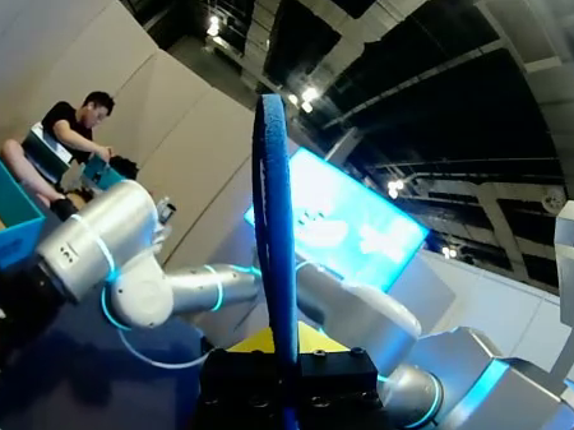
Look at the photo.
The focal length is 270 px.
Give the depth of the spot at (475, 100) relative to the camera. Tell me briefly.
Roughly 2.93 meters.
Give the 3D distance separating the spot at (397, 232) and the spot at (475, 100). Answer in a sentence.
The distance is about 3.08 meters.
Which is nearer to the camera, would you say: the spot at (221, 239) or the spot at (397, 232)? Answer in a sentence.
The nearer one is the spot at (397, 232).
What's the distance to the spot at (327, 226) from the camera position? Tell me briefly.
Looks like 1.64 meters.
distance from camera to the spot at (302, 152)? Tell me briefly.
1.85 meters or so.
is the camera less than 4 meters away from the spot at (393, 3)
Yes
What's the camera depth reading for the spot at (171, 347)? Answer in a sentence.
It's 0.75 meters away.
